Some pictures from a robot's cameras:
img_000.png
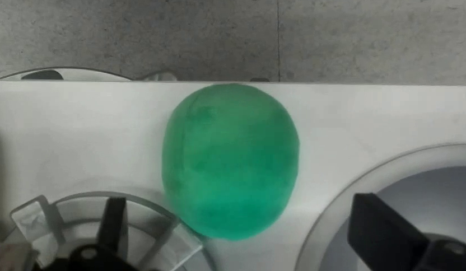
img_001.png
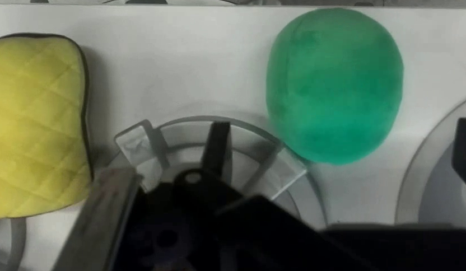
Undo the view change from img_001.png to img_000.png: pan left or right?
left
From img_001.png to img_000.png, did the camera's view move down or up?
up
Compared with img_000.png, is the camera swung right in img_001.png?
no
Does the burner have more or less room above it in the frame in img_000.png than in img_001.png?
more
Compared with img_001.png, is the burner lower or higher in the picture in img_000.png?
lower
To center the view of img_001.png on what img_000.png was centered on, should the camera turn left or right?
right
